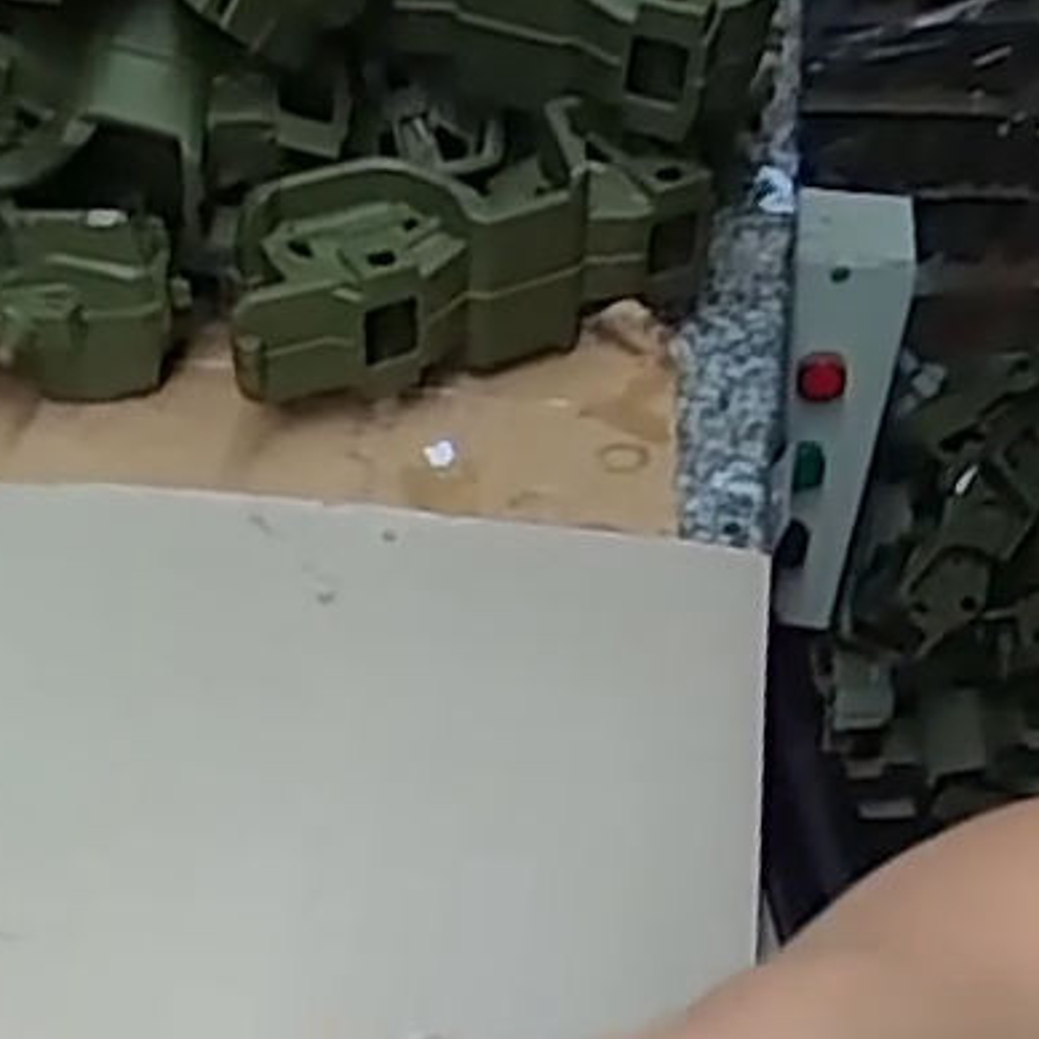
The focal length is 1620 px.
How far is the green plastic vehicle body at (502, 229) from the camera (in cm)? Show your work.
Edge pixels: (227, 317), (716, 195)
Physical size ≈ 18.0 cm
Apparent size = √((716 - 227)² + (317 - 195)²) = 504 px
Distance = focal length × physical size / apparent size = 1620 × 18.0 / 504 = 57.9 cm
